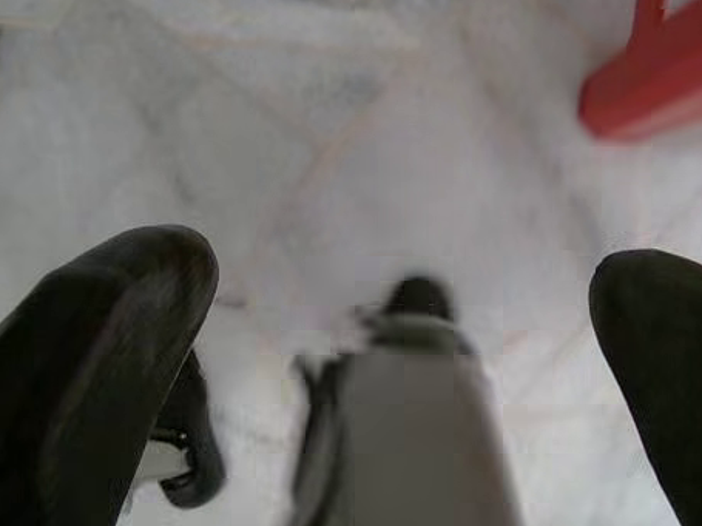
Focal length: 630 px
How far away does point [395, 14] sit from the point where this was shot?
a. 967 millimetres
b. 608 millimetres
b
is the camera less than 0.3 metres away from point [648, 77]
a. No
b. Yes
a
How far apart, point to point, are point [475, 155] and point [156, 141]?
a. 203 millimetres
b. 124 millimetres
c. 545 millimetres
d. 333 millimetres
d
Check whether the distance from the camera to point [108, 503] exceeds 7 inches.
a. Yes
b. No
b
